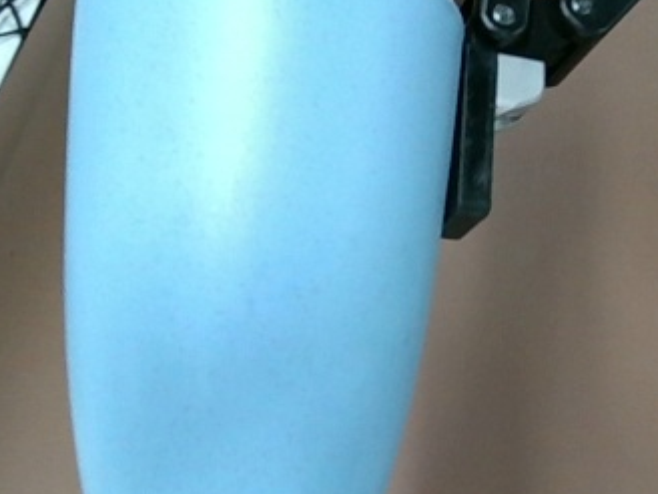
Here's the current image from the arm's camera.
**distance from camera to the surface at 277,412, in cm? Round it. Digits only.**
14

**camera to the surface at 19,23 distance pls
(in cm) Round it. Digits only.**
84

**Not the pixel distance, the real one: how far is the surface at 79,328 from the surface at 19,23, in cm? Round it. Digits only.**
78

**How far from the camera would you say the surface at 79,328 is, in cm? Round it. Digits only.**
15

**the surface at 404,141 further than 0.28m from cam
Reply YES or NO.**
NO.

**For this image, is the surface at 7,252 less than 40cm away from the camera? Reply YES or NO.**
NO.

